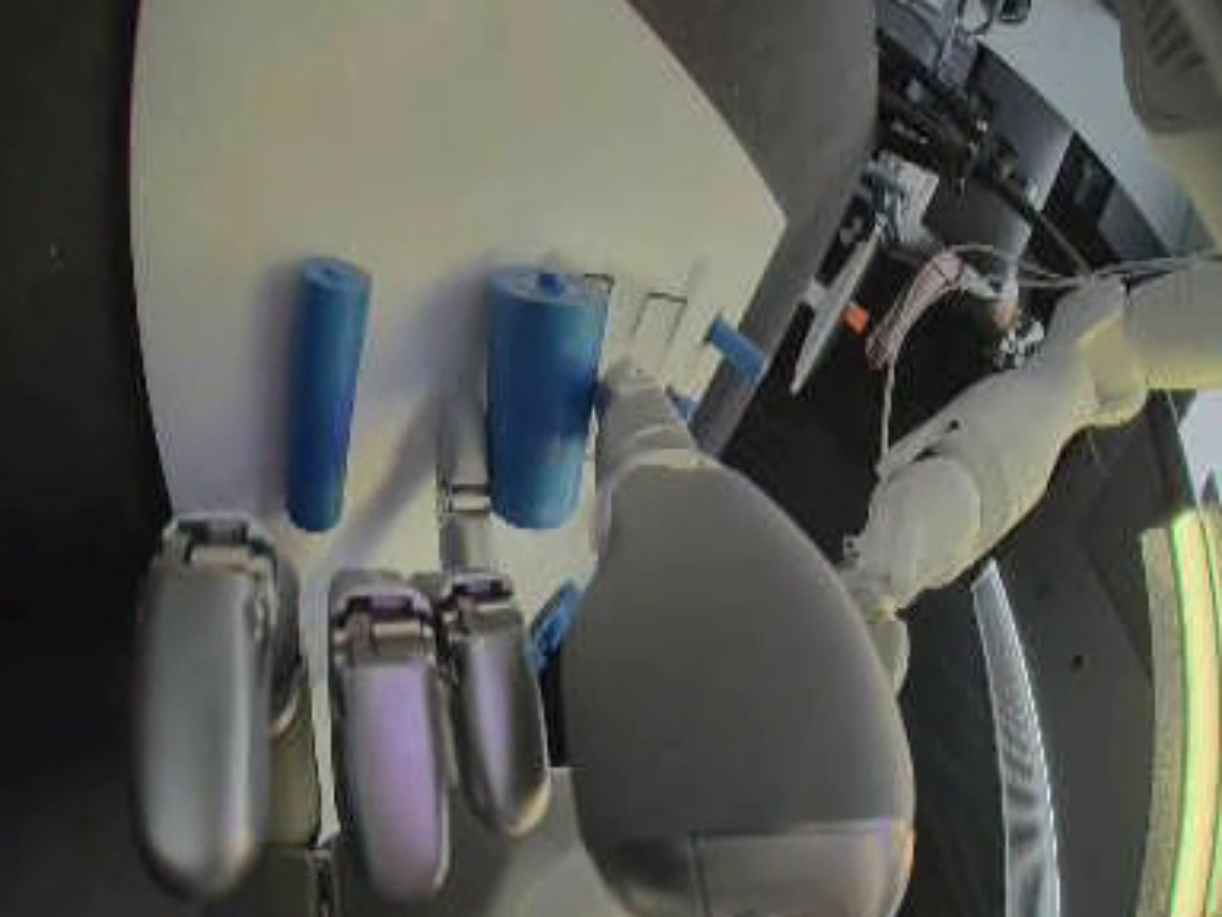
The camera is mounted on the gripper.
Need the thick blue cylinder @ (329, 319)'s length.
Answer:
around 4.8 centimetres
What depth would a depth sensor at the camera report for the thick blue cylinder @ (329, 319)?
Answer:
around 7.0 centimetres
